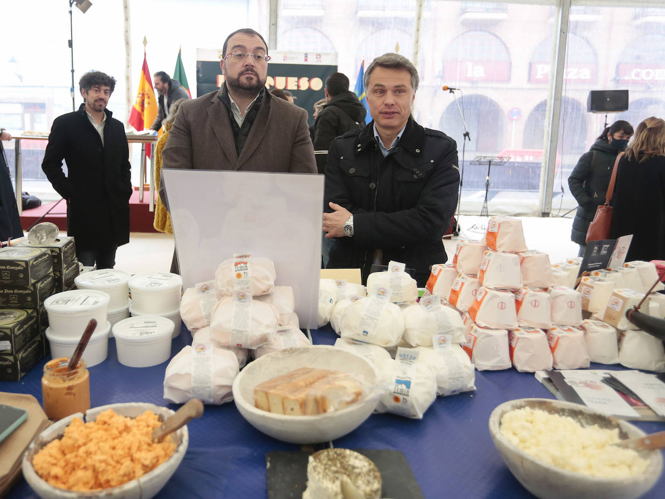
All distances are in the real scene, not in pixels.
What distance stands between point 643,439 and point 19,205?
6.57 metres

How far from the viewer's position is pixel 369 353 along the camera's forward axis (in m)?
1.12

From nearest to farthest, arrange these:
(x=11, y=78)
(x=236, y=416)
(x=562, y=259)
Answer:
1. (x=236, y=416)
2. (x=562, y=259)
3. (x=11, y=78)

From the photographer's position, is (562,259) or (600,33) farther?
(600,33)

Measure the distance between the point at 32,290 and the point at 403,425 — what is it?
0.98 m

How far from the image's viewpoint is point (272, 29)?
7702 millimetres

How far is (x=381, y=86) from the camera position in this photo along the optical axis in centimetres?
195

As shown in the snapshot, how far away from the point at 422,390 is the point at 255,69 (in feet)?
5.58

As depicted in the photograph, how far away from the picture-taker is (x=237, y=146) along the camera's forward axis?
226 cm

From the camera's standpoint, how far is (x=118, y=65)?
7550mm

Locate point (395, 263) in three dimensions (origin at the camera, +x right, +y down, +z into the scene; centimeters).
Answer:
(18, 4, 137)

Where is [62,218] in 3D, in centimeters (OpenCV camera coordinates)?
(-358, -41, 607)

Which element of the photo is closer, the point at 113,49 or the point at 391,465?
the point at 391,465

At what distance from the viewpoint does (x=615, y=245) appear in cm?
171

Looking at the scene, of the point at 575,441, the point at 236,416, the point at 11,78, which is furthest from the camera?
the point at 11,78

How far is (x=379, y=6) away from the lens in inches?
310

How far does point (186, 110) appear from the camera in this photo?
88.6 inches

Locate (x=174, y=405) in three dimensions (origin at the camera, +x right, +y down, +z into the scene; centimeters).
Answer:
(-35, 34, 102)

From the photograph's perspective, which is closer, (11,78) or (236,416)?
(236,416)

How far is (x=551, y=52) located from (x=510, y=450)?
9056mm

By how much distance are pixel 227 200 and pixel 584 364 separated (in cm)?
106

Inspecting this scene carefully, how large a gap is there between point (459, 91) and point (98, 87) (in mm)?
6551

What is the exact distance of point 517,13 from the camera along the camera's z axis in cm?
805
